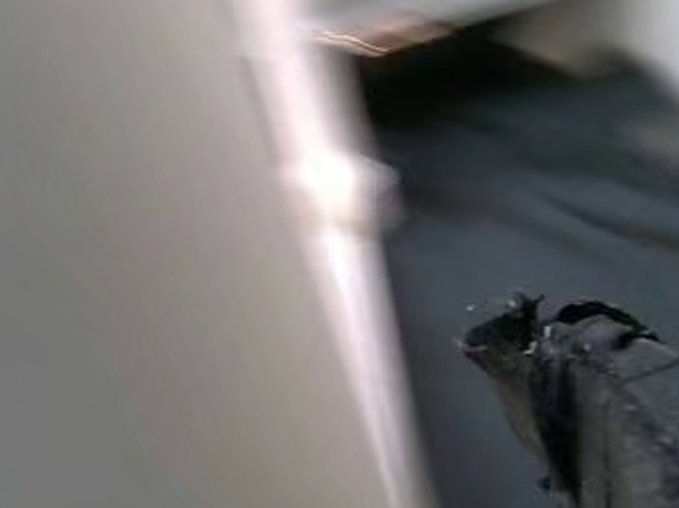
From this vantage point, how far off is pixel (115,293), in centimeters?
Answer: 8.0 centimeters
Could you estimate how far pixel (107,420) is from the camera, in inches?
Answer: 3.3 inches
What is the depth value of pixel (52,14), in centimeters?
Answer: 6.9 centimeters
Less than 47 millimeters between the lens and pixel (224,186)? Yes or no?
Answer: no
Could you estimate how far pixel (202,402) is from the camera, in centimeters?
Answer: 8.6 centimeters
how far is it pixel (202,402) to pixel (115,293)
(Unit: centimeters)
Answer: 1.6 centimeters
